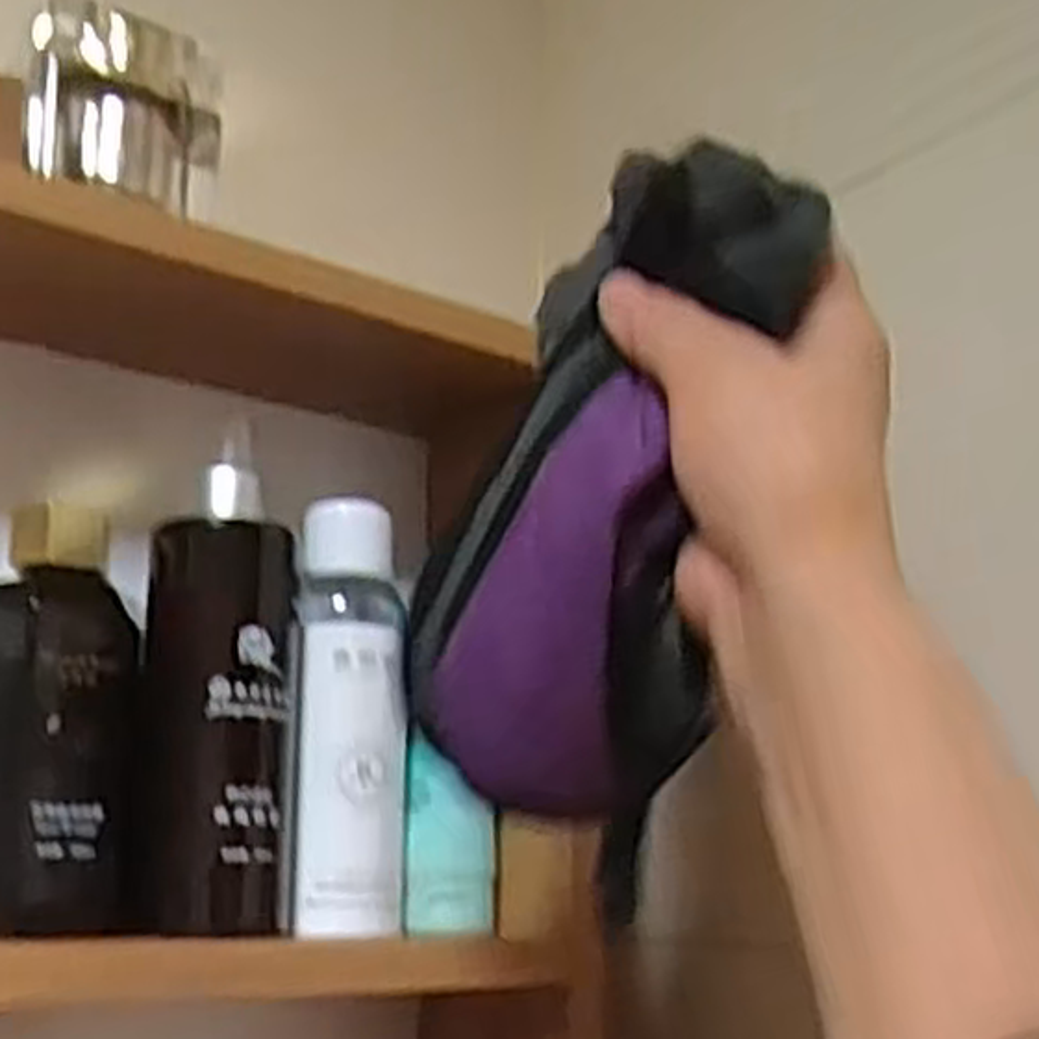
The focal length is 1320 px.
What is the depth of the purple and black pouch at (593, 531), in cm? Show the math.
Endpoints: (772, 169), (493, 810)
Physical span ≈ 18.9 cm
Apparent span = √((772 − 493)² + (810 − 169)²) = 699 px
Distance from the camera = focal length × physical span ÷ apparent span = 1320 × 18.9 ÷ 699 = 35.7 cm
